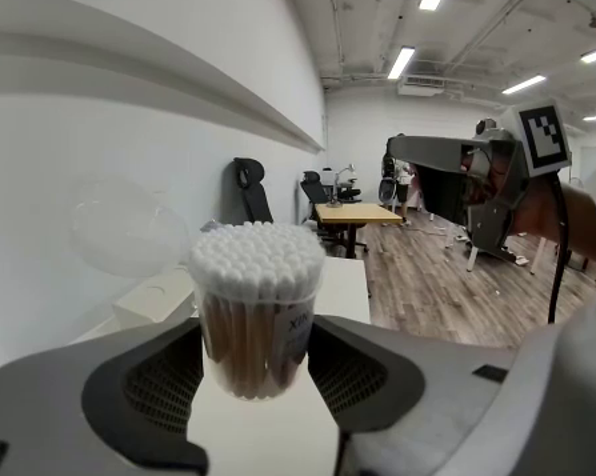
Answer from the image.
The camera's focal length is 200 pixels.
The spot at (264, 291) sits 0.07 m from the camera.
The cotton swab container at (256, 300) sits 0.07 m from the camera.
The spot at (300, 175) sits 2.86 m from the camera.
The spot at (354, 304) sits 0.55 m from the camera.
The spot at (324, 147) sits 4.59 m from the camera.
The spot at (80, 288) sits 0.33 m from the camera.
